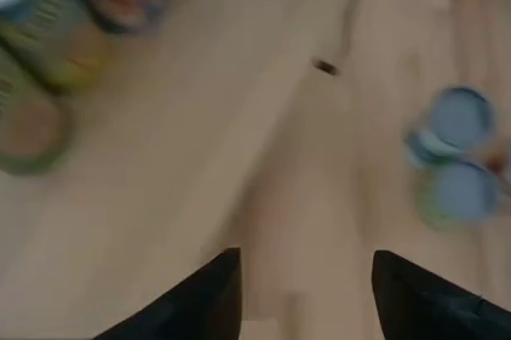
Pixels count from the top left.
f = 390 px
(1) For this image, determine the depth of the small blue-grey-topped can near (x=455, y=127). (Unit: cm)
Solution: 37.7 centimetres
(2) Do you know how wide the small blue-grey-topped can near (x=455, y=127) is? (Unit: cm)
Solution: 5.9 centimetres
